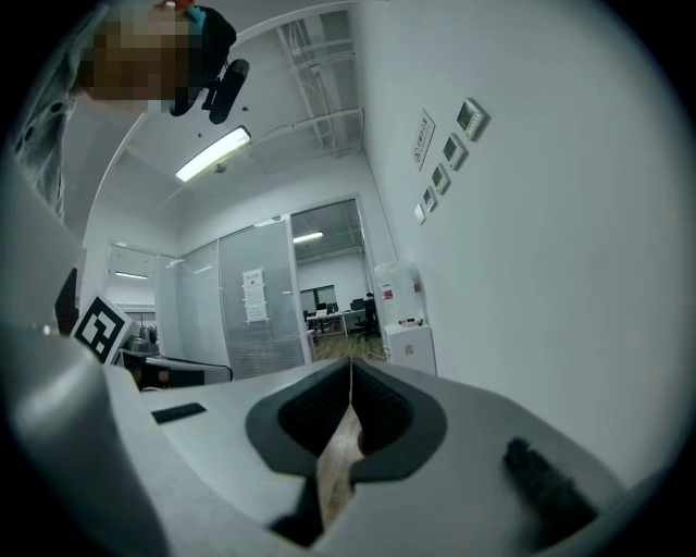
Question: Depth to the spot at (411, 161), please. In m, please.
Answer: Approx. 0.707m.

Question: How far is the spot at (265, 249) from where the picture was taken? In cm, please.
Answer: Approx. 200.7cm.

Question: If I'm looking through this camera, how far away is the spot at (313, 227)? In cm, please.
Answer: Approx. 375.7cm.

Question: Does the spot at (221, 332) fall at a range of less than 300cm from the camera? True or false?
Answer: True.

